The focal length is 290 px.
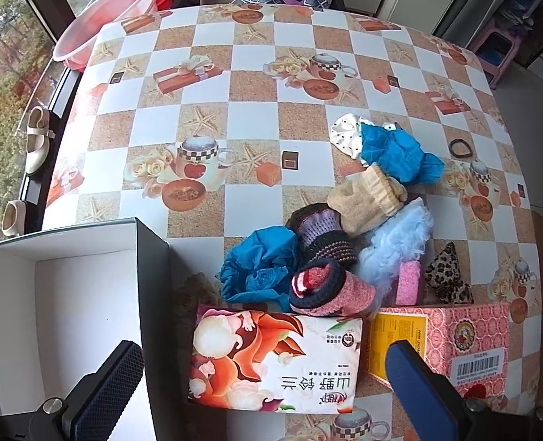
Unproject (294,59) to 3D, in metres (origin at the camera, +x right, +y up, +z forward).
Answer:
(0.037, 0.255, 0.403)

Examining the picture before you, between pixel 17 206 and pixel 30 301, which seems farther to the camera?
pixel 17 206

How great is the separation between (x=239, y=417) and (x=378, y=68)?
0.54 metres

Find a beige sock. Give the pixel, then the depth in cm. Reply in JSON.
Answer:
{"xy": [367, 199], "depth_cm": 26.8}

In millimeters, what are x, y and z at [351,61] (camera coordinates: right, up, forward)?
(130, 266, 414)

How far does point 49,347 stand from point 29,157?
72.6 centimetres

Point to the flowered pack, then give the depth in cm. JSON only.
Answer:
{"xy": [275, 363], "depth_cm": 22.3}

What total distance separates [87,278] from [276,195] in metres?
0.25

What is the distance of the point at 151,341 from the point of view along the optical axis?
0.21 metres

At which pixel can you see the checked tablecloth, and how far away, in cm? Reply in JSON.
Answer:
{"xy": [251, 95], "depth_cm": 37.6}

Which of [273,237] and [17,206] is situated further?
[17,206]

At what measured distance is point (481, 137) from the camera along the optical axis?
1.308 feet

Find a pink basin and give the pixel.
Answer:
(106, 19)

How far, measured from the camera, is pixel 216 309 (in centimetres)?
24.0

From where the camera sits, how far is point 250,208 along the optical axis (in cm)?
33.0

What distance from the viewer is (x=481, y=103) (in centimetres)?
42.8

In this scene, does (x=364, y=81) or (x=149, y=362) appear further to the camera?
(x=364, y=81)

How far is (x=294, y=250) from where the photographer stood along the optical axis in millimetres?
280

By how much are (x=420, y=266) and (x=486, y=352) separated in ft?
0.39

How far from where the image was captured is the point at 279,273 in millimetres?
269

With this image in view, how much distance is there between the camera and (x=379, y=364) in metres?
0.25

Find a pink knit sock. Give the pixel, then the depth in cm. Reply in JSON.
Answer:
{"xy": [331, 291], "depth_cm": 22.9}
